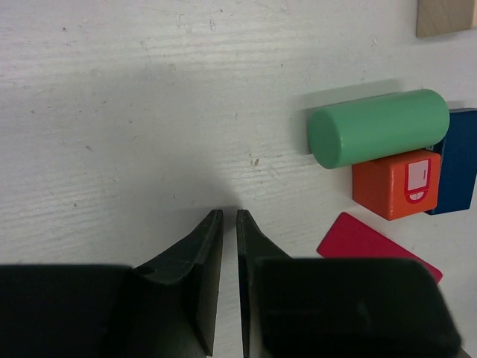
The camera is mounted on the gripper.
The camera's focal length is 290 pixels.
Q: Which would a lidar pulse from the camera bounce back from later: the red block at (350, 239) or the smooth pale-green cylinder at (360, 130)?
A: The red block
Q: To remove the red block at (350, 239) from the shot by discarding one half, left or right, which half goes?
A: Right
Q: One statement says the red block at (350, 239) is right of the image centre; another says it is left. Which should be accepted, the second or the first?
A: The first
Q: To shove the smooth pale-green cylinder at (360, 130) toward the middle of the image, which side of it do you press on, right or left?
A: Right
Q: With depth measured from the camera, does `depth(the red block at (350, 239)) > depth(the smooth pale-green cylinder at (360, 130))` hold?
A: Yes
